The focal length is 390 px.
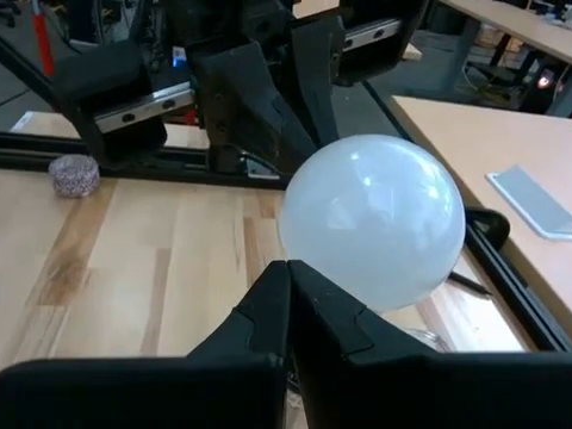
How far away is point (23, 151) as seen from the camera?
0.536m

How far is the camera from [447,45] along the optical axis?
12.495 ft

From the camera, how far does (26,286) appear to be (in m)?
0.383

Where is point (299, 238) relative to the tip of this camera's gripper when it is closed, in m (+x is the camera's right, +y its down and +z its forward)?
(0.001, -0.010, 0.017)

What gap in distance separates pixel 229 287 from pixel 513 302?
0.351 m

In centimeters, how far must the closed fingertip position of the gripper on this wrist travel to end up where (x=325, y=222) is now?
2.1

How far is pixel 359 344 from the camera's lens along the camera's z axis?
0.063 m

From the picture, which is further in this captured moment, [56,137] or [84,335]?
[56,137]

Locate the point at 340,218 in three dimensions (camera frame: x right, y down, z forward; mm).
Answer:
(16, 1, 121)

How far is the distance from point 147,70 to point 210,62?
0.101 feet

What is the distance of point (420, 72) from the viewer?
11.656 ft

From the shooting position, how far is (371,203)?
0.391 ft

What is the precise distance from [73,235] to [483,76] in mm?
3874

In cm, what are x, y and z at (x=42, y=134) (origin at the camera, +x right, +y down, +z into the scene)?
(-38.9, -12.8, 59.2)

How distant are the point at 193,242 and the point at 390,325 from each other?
43.1 centimetres

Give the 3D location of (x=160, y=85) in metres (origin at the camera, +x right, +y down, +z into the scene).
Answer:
(-0.059, -0.060, 0.176)

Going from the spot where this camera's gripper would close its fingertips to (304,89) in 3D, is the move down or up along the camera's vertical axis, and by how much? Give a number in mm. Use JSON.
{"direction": "up", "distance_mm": 73}

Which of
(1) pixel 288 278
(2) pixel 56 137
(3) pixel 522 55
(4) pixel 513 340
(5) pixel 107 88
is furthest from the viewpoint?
(3) pixel 522 55

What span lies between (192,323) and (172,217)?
0.548ft

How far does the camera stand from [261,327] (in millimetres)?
68

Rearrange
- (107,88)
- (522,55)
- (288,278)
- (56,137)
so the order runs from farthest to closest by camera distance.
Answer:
1. (522,55)
2. (56,137)
3. (107,88)
4. (288,278)

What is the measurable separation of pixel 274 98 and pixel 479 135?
866 millimetres

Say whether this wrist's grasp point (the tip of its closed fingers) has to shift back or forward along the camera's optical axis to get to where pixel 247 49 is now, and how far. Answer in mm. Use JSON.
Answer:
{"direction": "forward", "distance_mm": 58}

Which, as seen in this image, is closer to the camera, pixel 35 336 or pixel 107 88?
pixel 107 88

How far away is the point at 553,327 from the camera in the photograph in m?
0.471

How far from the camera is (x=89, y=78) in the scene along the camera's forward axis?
158 mm
